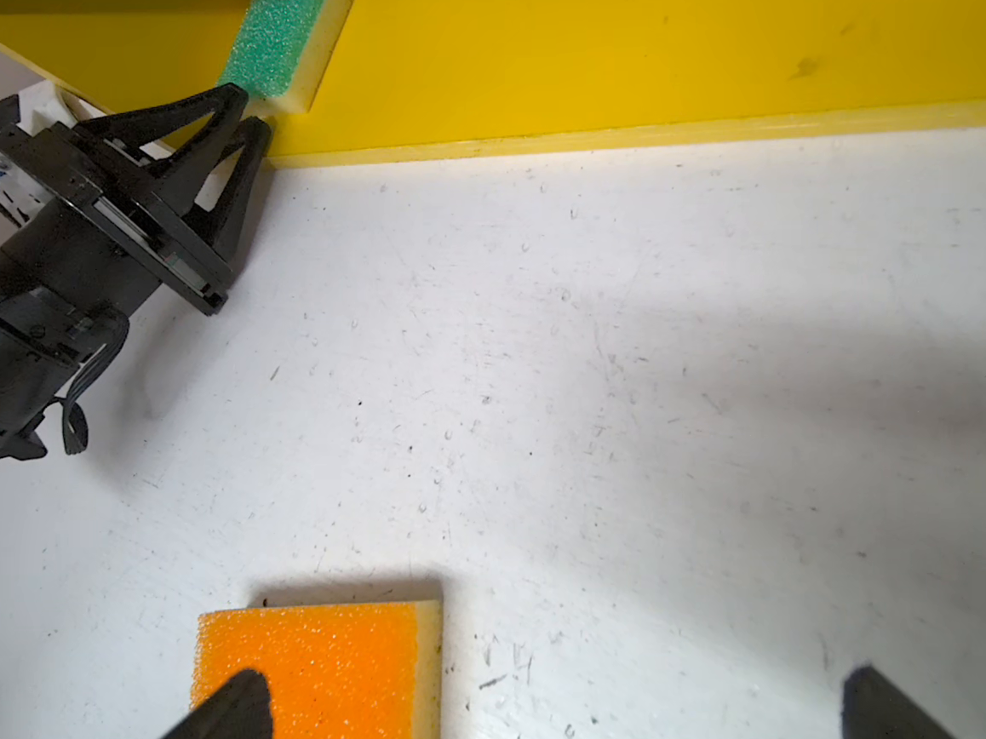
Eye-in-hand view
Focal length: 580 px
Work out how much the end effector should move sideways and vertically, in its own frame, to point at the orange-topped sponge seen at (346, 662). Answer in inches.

Left: 2.9 inches, down: 3.7 inches.

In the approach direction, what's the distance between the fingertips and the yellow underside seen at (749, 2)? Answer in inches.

7.0 inches.

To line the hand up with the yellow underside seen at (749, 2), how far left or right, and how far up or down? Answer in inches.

Right: 2.8 inches, up: 4.1 inches.

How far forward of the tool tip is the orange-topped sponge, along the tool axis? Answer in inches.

3.1 inches.

